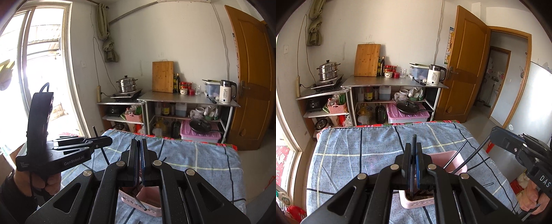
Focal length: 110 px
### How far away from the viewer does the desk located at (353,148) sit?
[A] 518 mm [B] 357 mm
[B]

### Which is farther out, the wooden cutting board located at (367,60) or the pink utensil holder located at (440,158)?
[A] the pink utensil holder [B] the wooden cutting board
[B]

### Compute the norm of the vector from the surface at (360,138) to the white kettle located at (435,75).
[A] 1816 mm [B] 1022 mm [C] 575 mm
[B]

